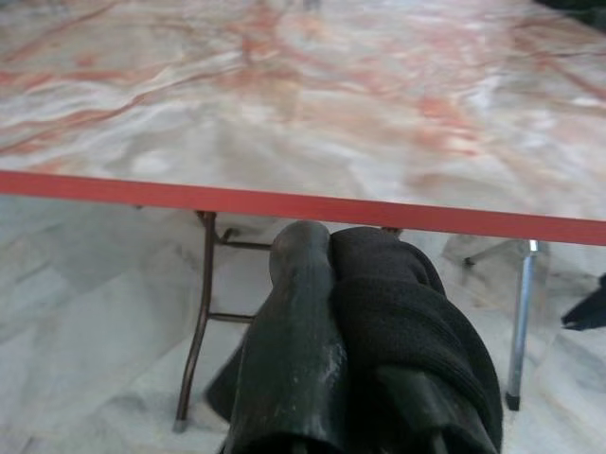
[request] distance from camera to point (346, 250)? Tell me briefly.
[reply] Around 3.9 inches.
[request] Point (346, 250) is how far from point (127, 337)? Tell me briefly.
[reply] ~40.4 inches
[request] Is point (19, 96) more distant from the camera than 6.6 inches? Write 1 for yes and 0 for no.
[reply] 1
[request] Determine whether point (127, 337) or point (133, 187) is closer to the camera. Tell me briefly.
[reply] Point (133, 187), it seems.
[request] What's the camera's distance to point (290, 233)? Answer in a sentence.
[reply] It's about 4.2 inches away.
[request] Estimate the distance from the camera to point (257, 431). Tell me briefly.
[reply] 2.6 inches or so.
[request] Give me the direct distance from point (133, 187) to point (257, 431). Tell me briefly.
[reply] Roughly 6.8 inches.
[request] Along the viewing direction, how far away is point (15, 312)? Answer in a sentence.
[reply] The depth is 40.3 inches.
